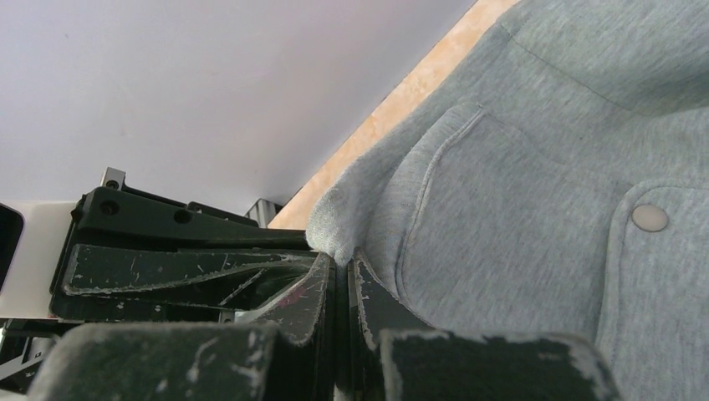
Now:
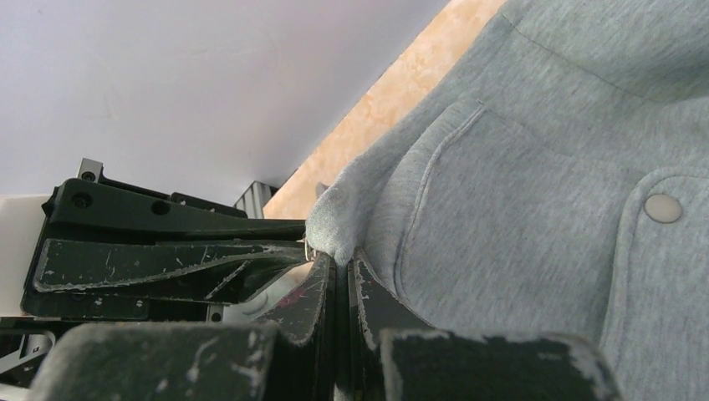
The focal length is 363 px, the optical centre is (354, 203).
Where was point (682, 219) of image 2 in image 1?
[669, 227]
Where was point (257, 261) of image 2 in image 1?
[273, 270]
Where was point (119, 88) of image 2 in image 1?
[135, 107]
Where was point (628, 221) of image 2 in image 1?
[617, 231]
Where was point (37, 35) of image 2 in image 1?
[62, 57]
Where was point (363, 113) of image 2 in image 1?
[367, 133]
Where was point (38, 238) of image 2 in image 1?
[64, 243]
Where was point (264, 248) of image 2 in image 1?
[282, 257]
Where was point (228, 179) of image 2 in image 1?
[234, 195]
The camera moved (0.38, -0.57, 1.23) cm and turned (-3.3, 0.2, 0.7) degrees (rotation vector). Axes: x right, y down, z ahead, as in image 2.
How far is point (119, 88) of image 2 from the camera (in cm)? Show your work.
In image 1: (135, 107)
Lens distortion: small
Corrected for the turn = (135, 107) rotated by (3.3, -0.2, -0.7) degrees = (128, 87)
Disparity in x = 128 - 119 = 9 px, too small to triangulate
Depth by eye ≈ 44.3 cm
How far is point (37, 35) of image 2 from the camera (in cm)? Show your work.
In image 1: (62, 57)
Lens distortion: small
Corrected for the turn = (62, 57) rotated by (3.3, -0.2, -0.7) degrees = (51, 35)
Disparity in x = 51 - 37 = 14 px
Pixels from centre = 51 - 354 = -303 px
Depth = (focal length × move right - pixels from centre × move ahead) / disparity = (363 × 0.38 - (-303) × 1.23) / 14 = (137.94 - (-372.69)) / 14 = 510.63 / 14 = 36.5 cm
